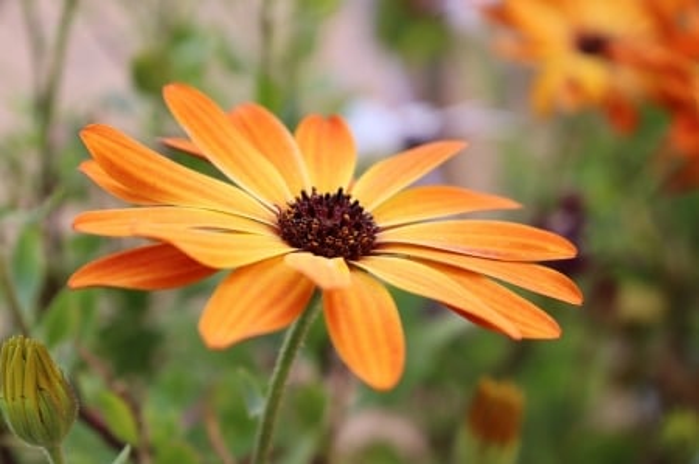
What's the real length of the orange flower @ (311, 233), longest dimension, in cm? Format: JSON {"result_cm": 6.9}
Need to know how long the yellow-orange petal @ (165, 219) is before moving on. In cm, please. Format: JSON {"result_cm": 2.6}
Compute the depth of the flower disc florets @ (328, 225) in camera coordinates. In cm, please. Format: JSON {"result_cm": 27.0}
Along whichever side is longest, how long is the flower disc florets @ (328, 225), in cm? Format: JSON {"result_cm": 1.4}
